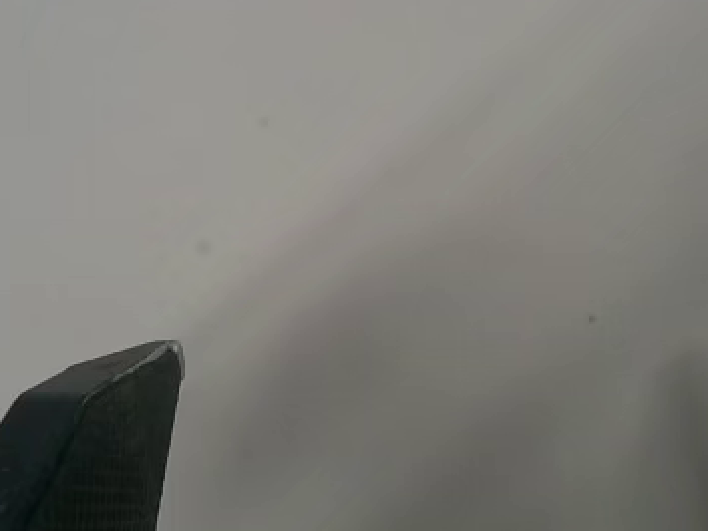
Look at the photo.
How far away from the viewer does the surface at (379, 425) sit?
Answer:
4.7 inches
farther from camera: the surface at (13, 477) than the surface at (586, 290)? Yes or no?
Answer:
No
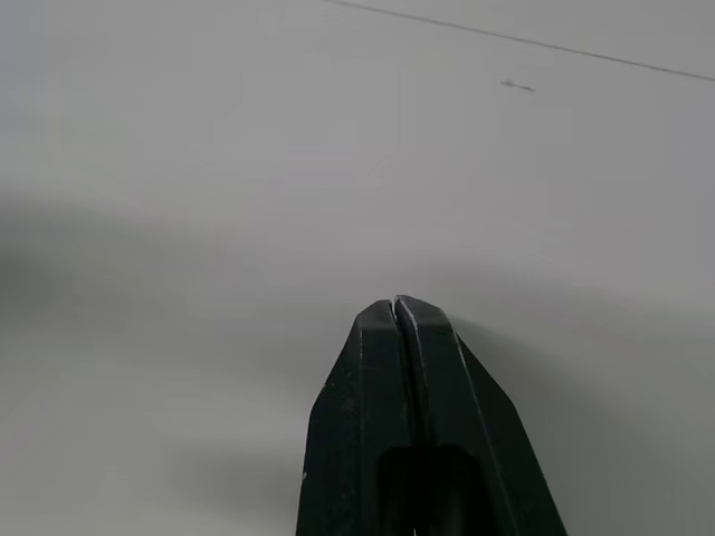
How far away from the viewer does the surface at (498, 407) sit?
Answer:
2.5 inches
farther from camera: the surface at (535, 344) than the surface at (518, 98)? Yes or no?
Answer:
No
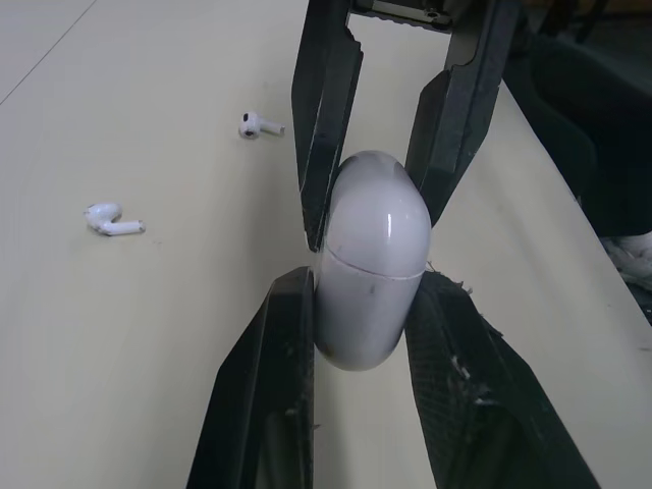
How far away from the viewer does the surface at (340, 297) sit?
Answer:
3.0 inches
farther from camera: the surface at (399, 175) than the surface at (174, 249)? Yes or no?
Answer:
No
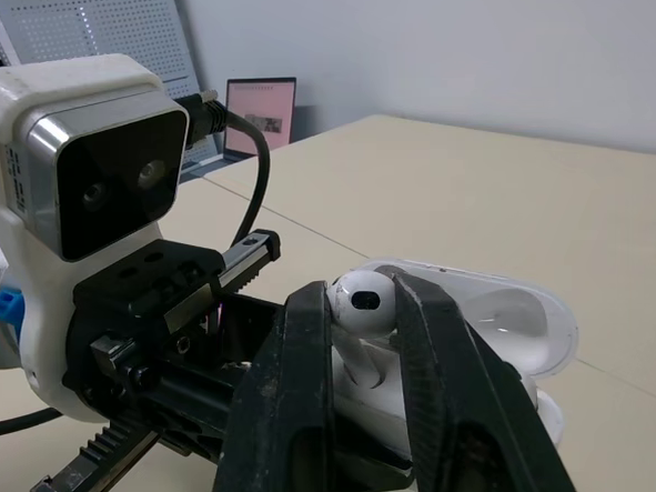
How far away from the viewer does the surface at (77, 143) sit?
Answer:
3.8 inches
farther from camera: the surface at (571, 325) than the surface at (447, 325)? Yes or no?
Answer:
Yes
